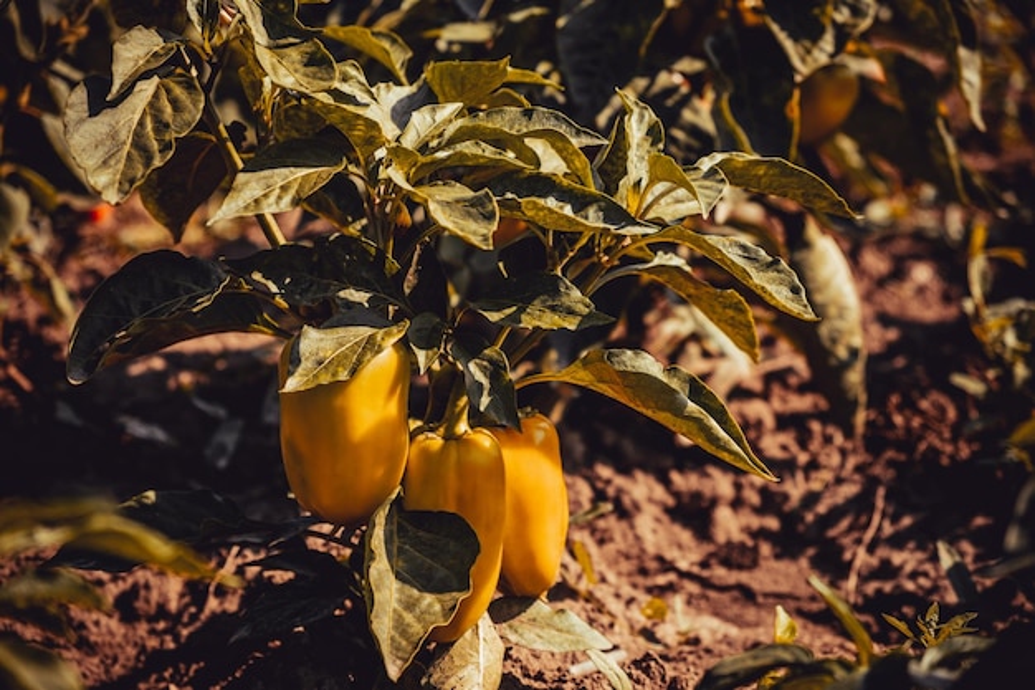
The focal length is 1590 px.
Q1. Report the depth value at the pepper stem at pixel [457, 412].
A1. Approximately 90.6 cm.

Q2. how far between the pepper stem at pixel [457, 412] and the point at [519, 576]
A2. Approximately 10.9 cm.

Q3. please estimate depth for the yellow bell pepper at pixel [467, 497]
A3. Approximately 87.9 cm.

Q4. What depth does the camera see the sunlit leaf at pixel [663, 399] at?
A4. Approximately 85.7 cm.

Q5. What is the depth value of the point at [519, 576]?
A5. Approximately 93.7 cm.

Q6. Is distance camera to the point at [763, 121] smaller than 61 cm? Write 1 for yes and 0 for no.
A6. 0

